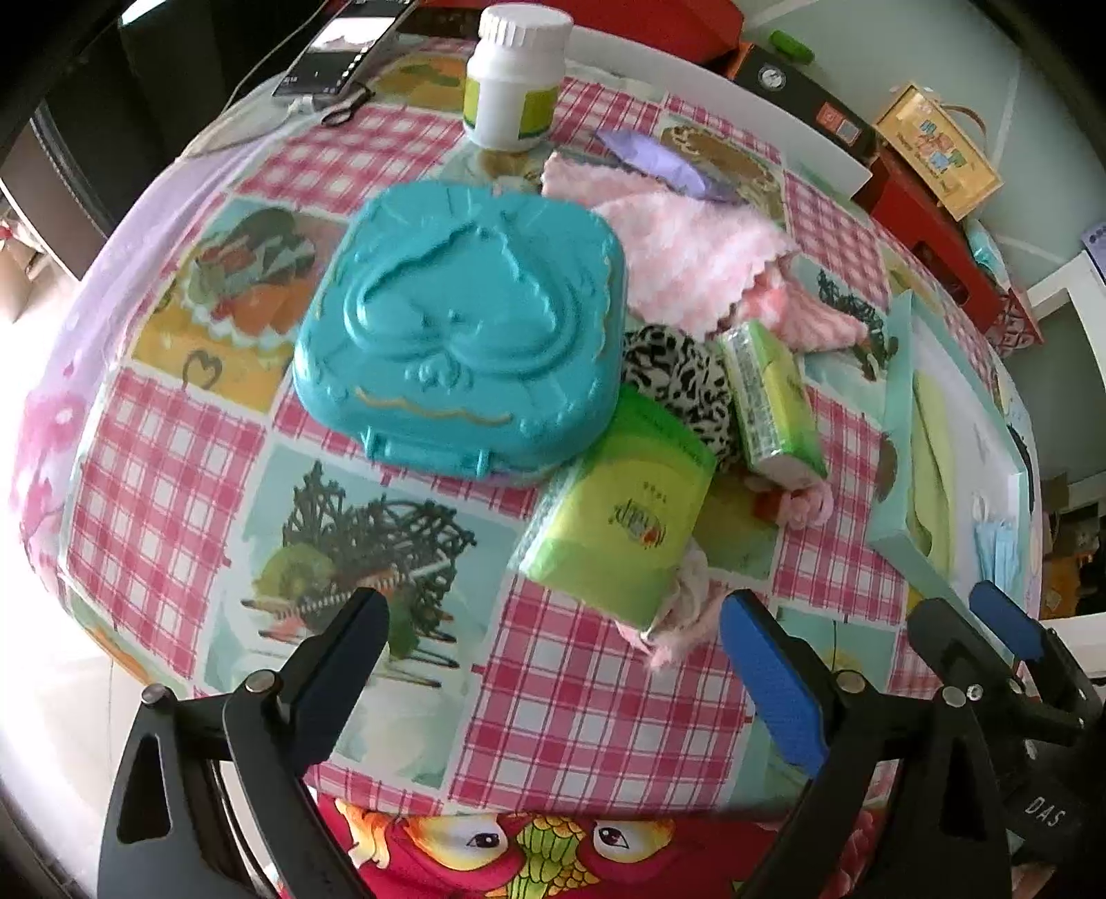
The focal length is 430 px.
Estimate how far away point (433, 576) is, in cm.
15.7
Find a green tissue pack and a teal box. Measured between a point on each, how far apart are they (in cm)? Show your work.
Green tissue pack: pixel (608, 532), depth ~ 11.6 cm
Teal box: pixel (458, 341), depth ~ 8.7 cm
Offset in the image plane ~ 5.7 cm
Depth offset = 11.6 - 8.7 = 2.9 cm
Distance = sqrt(offset in the image plane**2 + depth offset**2) = sqrt(5.7**2 + 2.9**2) = 6.4 cm
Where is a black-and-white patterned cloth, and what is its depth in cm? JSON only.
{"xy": [674, 369], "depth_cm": 15.1}
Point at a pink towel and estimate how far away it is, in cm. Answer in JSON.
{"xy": [697, 257], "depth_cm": 19.6}
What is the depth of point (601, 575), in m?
0.115
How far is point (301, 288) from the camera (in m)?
0.169
